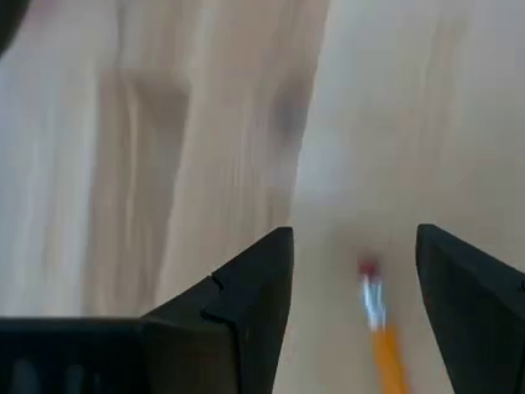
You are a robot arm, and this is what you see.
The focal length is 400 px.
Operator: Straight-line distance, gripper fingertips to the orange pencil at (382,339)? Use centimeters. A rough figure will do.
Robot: 4 centimeters.
